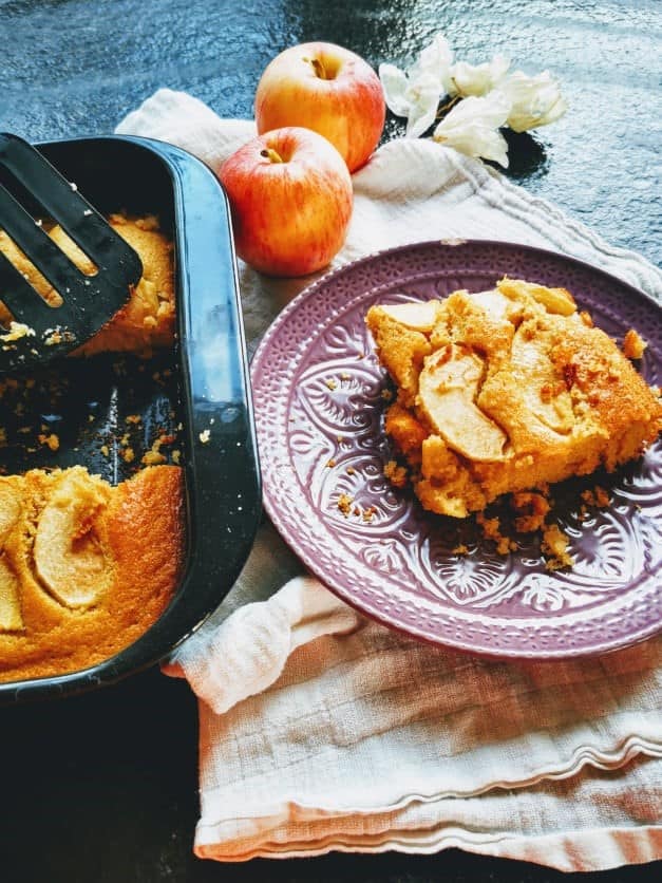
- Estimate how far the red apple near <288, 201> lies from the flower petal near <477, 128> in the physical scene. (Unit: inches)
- 5.4 inches
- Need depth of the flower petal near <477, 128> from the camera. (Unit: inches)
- 25.6 inches
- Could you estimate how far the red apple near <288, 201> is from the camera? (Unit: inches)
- 22.6 inches
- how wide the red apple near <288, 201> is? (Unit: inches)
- 2.8 inches
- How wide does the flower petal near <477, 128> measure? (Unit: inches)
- 1.3 inches
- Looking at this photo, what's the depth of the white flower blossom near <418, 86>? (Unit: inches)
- 26.4 inches
